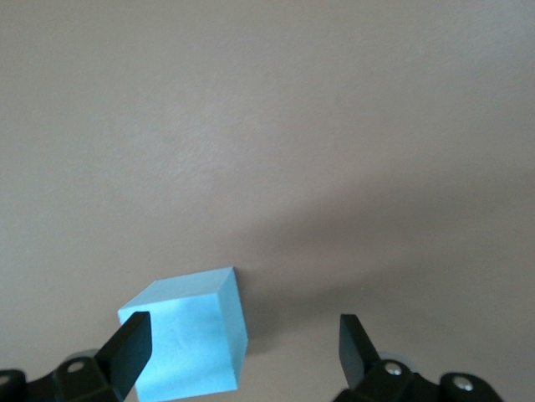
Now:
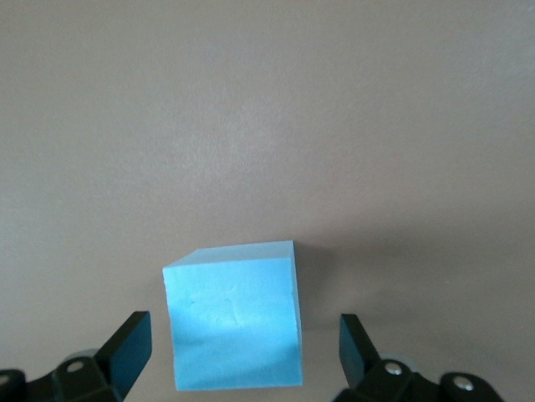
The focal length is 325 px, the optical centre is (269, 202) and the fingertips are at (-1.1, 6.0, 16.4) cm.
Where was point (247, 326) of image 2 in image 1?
[189, 349]
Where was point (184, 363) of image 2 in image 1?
[143, 382]
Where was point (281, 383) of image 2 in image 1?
[220, 390]
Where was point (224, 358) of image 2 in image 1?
[173, 374]
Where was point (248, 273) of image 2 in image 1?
[186, 308]
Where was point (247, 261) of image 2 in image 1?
[185, 298]
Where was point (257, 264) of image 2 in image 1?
[193, 300]
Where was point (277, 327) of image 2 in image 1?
[212, 347]
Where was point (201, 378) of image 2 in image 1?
[157, 395]
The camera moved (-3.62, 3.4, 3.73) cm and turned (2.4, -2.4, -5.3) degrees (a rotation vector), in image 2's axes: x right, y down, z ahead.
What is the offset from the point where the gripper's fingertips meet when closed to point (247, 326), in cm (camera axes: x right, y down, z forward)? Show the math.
Same point in image 1: (189, 349)
Lens distortion: small
Without the rotation = (189, 349) rotated by (-2.4, 2.4, 5.3) degrees = (188, 357)
Parallax in x = 188 - 247 = -59 px
Pixels from centre = 188 - 269 = -81 px
Depth = (focal length * move right - pixels from centre * move ahead) / parallax = (325 * (-3.62) - (-81) * 3.73) / (-59) = (-1176.5 - (-302.13)) / (-59) = -874.37 / (-59) = 14.8 cm
Right of the camera = (x - centre x) * depth / focal length = (247 - 269) * 14.8 / 325 = -1.0 cm
Down from the camera = (y - centre y) * depth / focal length = (326 - 202) * 14.8 / 325 = 5.6 cm
From the fingertips = (right, down, depth) - fingertips = (-1.0, 5.6, 14.8) - (-1.1, 6.0, 16.4) = (0.1, -0.4, -1.6) cm
Between the fingers? yes
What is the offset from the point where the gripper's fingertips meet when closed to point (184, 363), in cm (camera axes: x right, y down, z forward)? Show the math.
Same point in image 1: (143, 382)
Lens distortion: small
Without the rotation = (143, 382) rotated by (-2.4, 2.4, 5.3) degrees = (139, 385)
Parallax in x = 139 - 184 = -45 px
Pixels from centre = 139 - 269 = -130 px
Depth = (focal length * move right - pixels from centre * move ahead) / parallax = (325 * (-3.62) - (-130) * 3.73) / (-45) = (-1176.5 - (-484.9)) / (-45) = -691.6 / (-45) = 15.4 cm
Right of the camera = (x - centre x) * depth / focal length = (184 - 269) * 15.4 / 325 = -4.0 cm
Down from the camera = (y - centre y) * depth / focal length = (363 - 202) * 15.4 / 325 = 7.6 cm
From the fingertips = (right, down, depth) - fingertips = (-4.0, 7.6, 15.4) - (-1.1, 6.0, 16.4) = (-2.9, 1.6, -1.0) cm
Between the fingers? maybe
